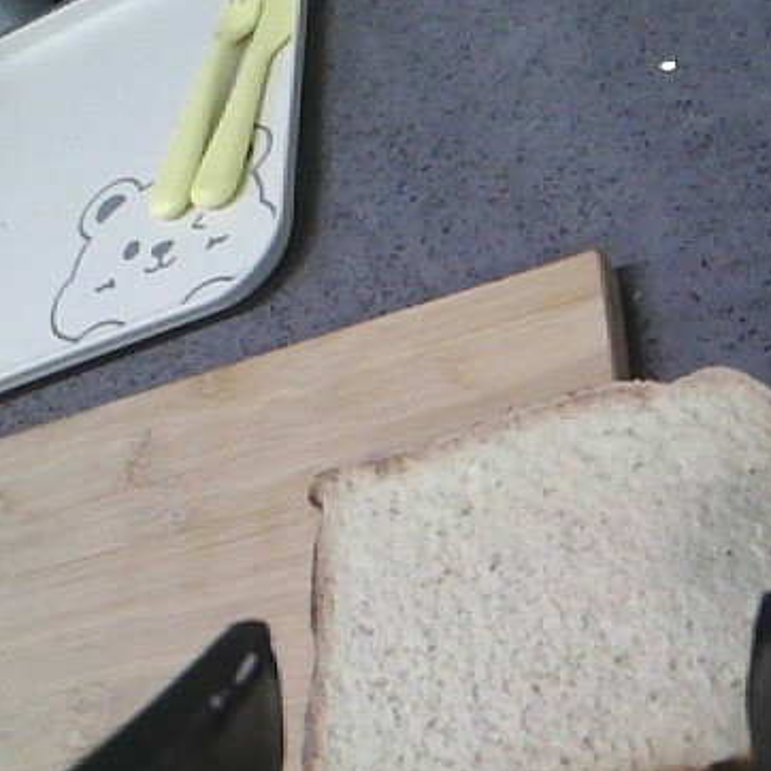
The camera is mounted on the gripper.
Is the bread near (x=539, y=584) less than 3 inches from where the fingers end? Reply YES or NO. NO
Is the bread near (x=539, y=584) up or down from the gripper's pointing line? down
